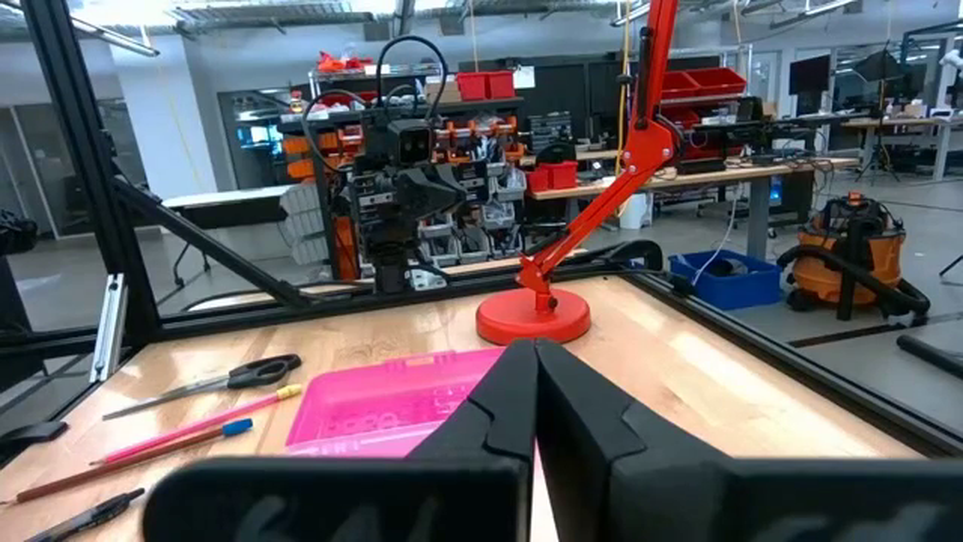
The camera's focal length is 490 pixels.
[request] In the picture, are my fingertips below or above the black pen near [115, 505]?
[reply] above
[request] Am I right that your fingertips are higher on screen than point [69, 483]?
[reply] yes
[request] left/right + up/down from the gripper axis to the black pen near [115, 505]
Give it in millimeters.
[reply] 286 to the left, then 232 down
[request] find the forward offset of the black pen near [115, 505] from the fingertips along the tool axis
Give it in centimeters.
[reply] 18.0
